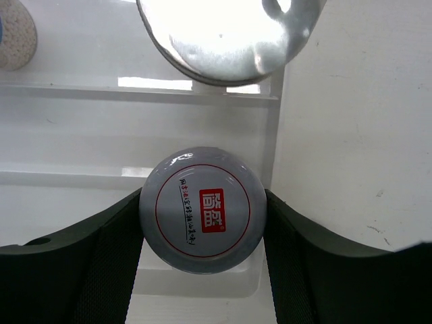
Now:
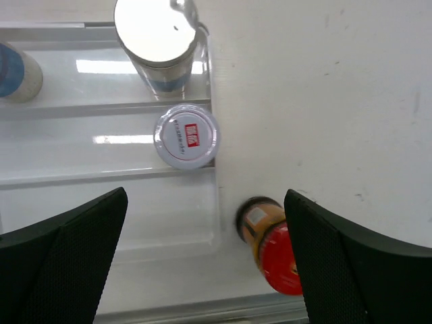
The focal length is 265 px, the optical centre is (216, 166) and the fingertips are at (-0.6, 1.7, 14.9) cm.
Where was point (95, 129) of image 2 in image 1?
[108, 118]
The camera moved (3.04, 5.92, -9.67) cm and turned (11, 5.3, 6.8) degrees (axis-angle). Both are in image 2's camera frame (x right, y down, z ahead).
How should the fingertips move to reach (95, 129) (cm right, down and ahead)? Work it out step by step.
In image 1: (108, 118)
Lens distortion: small
With the camera's turn undone = (108, 118) rotated by (-11, -5.3, -6.8) degrees = (78, 183)
Parallax in y = 183 - 129 = 54 px
Pixels from centre = 183 - 166 = 17 px
Depth = (focal length * move down - pixels from centre * move ahead) / parallax = (265 * 5.92 - 17 * (-9.67)) / 54 = (1568.8 - (-164.39)) / 54 = 1733.19 / 54 = 32.1 cm
Right of the camera = (x - centre x) * depth / focal length = (95 - 216) * 32.1 / 265 = -14.7 cm
Down from the camera = (y - centre y) * depth / focal length = (129 - 166) * 32.1 / 265 = -4.5 cm
Offset = (right, down, depth) - fingertips = (-14.7, -4.5, 32.1) - (-0.6, 1.7, 14.9) = (-14.1, -6.2, 17.2) cm
Between the fingers? no
